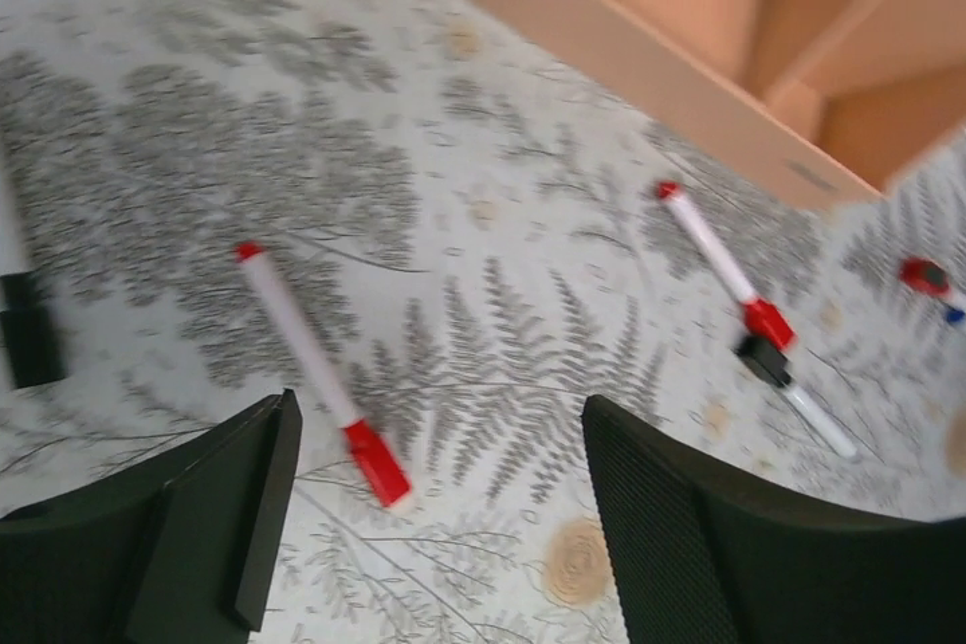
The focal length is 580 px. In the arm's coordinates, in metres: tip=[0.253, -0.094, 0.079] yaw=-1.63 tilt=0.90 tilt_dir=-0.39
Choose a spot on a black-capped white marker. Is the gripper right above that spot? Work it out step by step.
Black-capped white marker: pixel (27, 329)
Spot straight below the gripper: (366, 371)
Error right in the picture ≈ -0.104 m
Error up in the picture ≈ 0.017 m
Picture right, in the arm's axes = (cos(yaw), sin(yaw)) = (cos(-1.63), sin(-1.63)) = (-0.059, -0.998)
Picture up, in the arm's axes = (-sin(yaw), cos(yaw)) = (0.998, -0.059)
Move = error right · picture right + error up · picture up = -0.104 · (-0.059, -0.998) + 0.017 · (0.998, -0.059) = (0.023, 0.103) m
Target = tip + move = (0.253, -0.094) + (0.023, 0.103) = (0.276, 0.009) m
Length of the move = √(0.023² + 0.103²) = 0.106 m
Lined up (within 0.02 m)? 0.106 ≥ 0.02, so no
